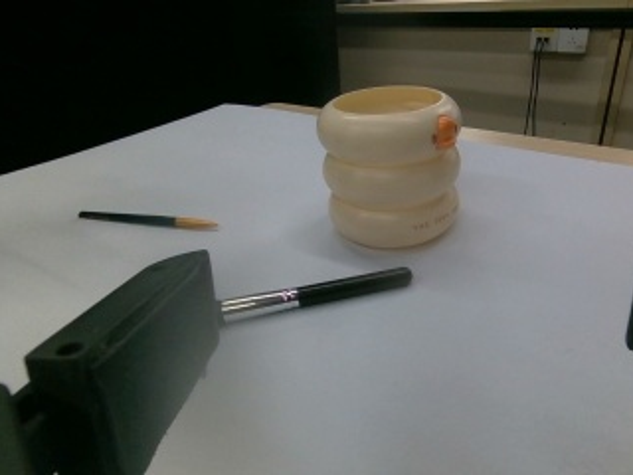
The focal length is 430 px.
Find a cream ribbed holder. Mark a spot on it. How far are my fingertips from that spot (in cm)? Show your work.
Where the fingertips would meet: pixel (416, 269), depth ≈ 11.2 cm
Cream ribbed holder: pixel (388, 125), depth ≈ 27.2 cm
Ahead = object depth - fingertip depth = 27.2 - 11.2 = 16.0 cm
Right of the fingertips ≈ -0.5 cm
Down from the fingertips ≈ -7.9 cm
Straight-line distance = √(ahead² + right² + down²) = √(16.0² + (-0.5)² + (-7.9)²) = 17.9 cm
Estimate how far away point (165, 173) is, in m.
0.482
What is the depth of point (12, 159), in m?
0.767
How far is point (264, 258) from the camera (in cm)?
32.4
